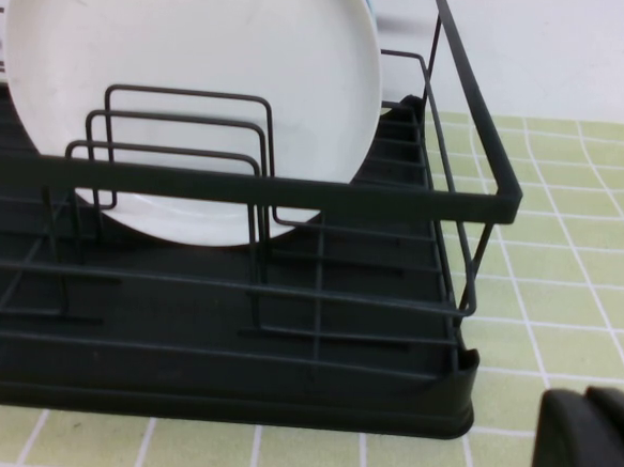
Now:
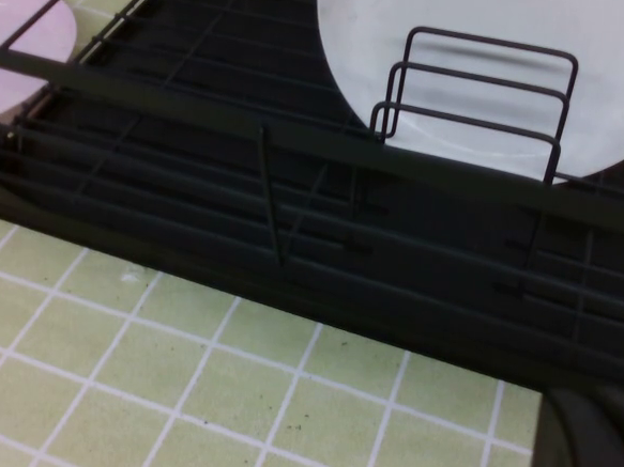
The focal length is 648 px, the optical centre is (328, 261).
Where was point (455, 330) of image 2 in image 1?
[200, 381]
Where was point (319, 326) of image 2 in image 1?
[45, 413]
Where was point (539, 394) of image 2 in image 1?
[299, 430]
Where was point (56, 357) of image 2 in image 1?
out of view
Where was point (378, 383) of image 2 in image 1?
[119, 458]
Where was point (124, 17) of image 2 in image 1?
out of view
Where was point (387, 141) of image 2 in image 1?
[112, 215]
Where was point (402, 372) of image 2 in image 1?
[148, 440]
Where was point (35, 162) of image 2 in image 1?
out of view
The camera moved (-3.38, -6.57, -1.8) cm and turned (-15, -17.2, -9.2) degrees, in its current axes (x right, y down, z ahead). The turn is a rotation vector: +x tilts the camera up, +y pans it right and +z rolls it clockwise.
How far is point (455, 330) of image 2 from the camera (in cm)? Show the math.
In image 1: (200, 381)
Lens distortion: small
Without the rotation = (200, 381) rotated by (15, 17.2, 9.2) degrees = (394, 203)
Parallax in y = 203 − 330 = -127 px
Pixels from centre = 203 − 261 = -58 px
Depth = (focal length × move down − pixels from centre × move ahead) ÷ parallax = (648 × (-6.57) − (-58) × (-1.8)) ÷ (-127) = (-4257.36 − 104.4) ÷ (-127) = -4361.76 ÷ (-127) = 34.3 cm
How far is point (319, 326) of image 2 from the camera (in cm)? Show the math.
In image 1: (45, 413)
Lens distortion: small
Without the rotation = (45, 413) rotated by (15, 17.2, 9.2) degrees = (253, 207)
Parallax in y = 207 − 326 = -119 px
Pixels from centre = 207 − 261 = -54 px
Depth = (focal length × move down − pixels from centre × move ahead) ÷ parallax = (648 × (-6.57) − (-54) × (-1.8)) ÷ (-119) = (-4257.36 − 97.2) ÷ (-119) = -4354.56 ÷ (-119) = 36.6 cm
